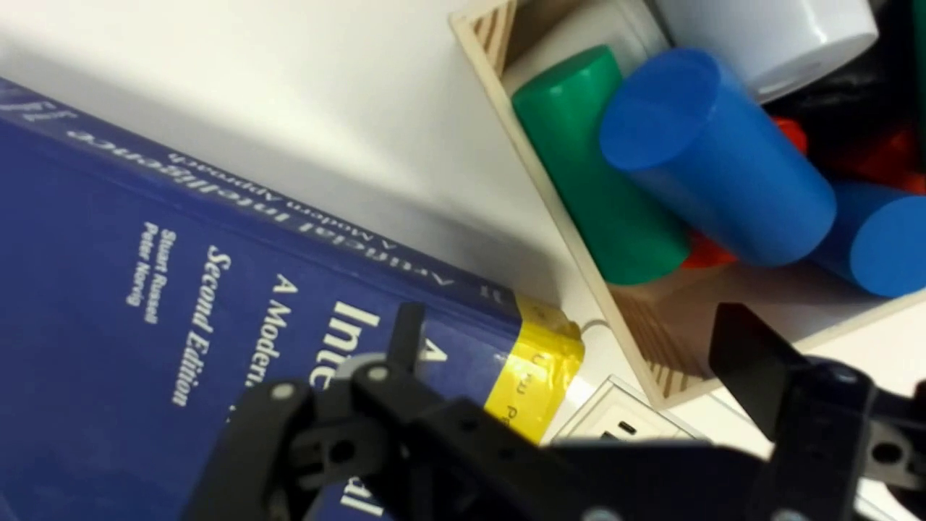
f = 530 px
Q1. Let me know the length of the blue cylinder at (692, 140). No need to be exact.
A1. ~7 cm

